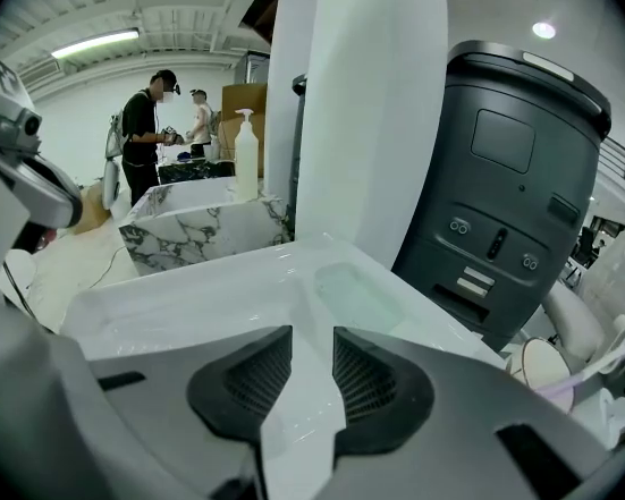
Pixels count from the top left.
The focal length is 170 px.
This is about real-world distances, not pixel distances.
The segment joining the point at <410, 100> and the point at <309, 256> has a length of 32.4 centimeters.
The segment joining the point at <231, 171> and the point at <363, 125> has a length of 118.2 centimeters.
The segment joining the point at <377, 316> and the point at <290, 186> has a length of 94.7 centimeters.
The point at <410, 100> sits 20.7 centimeters from the camera.
